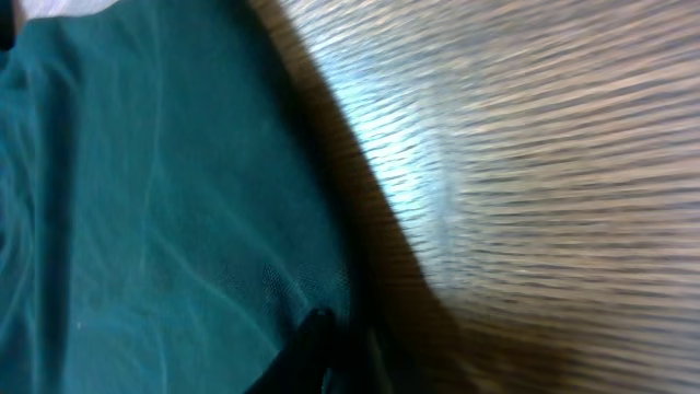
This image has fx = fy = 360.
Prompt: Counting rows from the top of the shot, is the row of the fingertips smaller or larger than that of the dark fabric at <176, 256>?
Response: Larger.

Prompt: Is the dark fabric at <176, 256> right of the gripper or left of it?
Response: Left.

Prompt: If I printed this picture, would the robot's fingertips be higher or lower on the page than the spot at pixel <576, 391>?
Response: Higher.

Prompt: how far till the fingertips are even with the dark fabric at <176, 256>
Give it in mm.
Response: 45mm.

